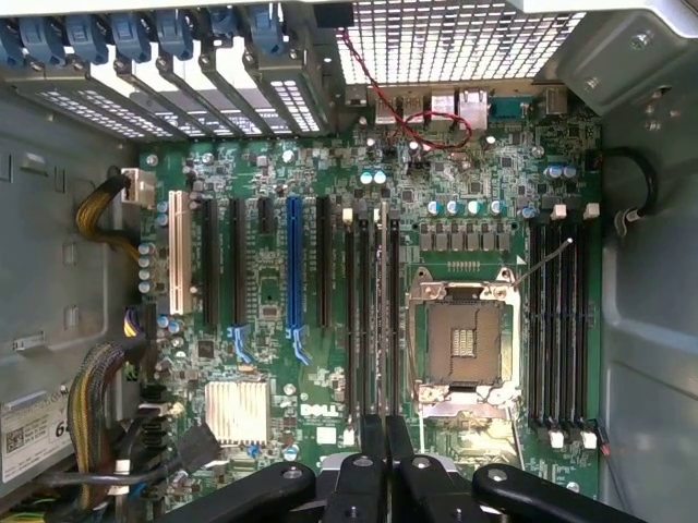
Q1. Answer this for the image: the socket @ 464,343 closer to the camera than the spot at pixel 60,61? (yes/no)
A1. no

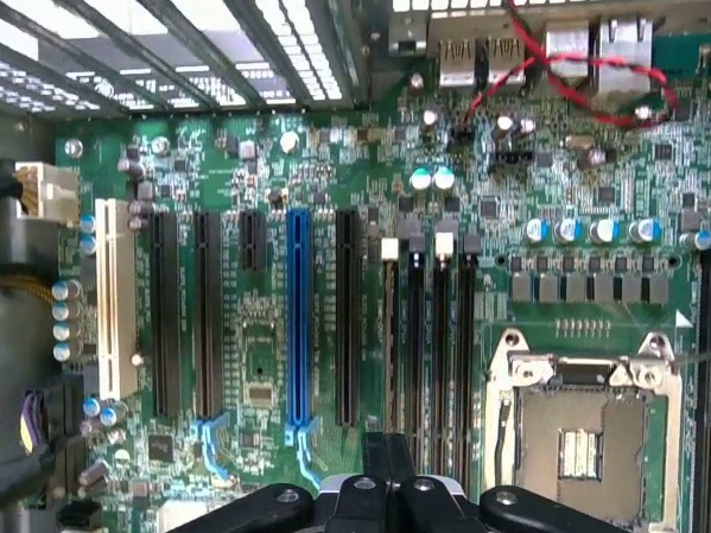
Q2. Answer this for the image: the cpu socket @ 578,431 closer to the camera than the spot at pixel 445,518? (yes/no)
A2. no

